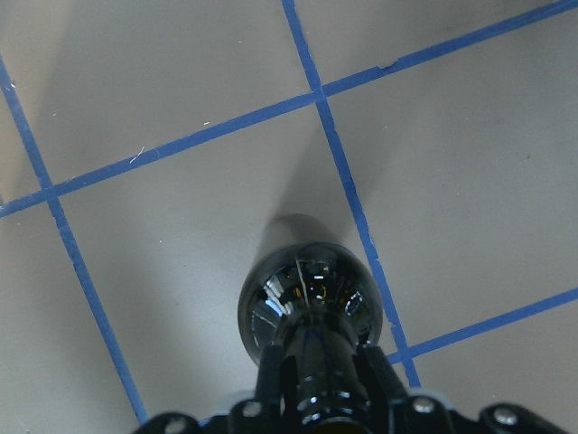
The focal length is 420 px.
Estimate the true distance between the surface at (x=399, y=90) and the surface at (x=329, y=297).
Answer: 22.4 cm.
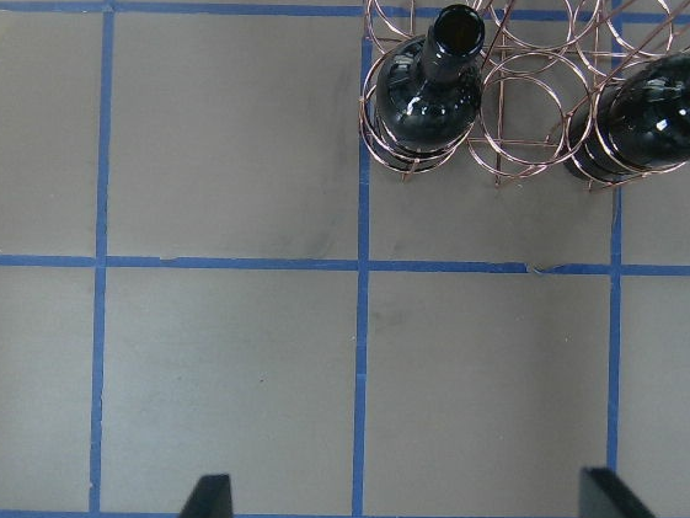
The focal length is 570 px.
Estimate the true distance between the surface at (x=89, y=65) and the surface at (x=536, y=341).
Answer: 49.2 cm.
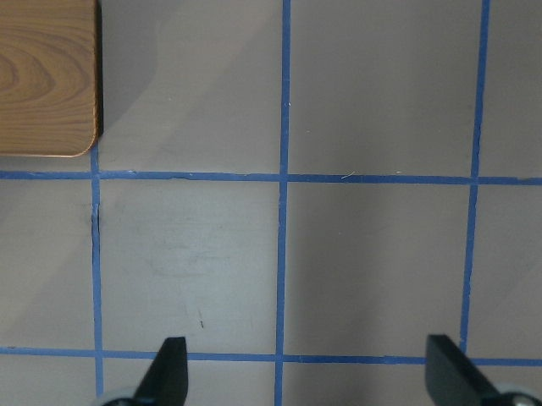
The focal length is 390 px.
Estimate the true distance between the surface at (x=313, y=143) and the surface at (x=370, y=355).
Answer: 28.8 cm.
